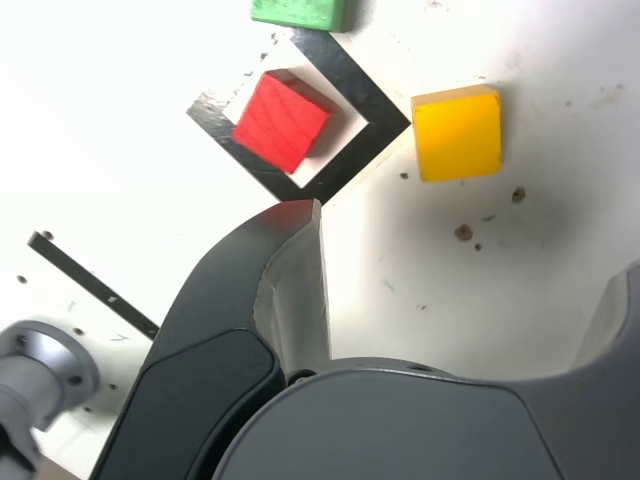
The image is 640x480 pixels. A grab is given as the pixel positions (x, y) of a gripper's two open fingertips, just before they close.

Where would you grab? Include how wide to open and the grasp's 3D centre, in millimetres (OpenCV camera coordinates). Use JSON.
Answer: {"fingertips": [[393, 139], [509, 119]], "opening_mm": 63, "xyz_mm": [75, -63, 219]}

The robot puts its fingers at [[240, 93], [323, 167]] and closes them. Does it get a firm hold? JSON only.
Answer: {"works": true}

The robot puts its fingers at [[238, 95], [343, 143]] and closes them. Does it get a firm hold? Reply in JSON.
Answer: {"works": true}

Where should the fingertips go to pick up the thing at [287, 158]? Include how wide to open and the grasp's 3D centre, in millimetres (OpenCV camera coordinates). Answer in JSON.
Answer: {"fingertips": [[247, 87], [336, 146]], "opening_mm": 63, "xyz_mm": [-15, -74, 233]}

